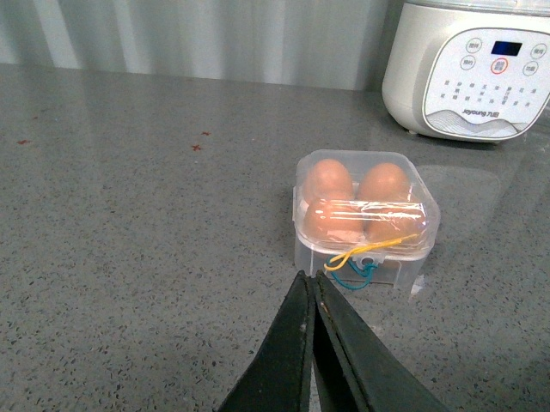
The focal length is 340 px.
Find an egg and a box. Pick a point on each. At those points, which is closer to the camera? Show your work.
Egg: at (329, 182), depth ≈ 26.5 cm
Box: at (365, 205), depth ≈ 22.9 cm
Compare the depths: 22.9 < 26.5
Closer: box
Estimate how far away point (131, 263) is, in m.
0.253
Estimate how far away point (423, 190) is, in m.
0.242
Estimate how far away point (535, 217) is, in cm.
34.5
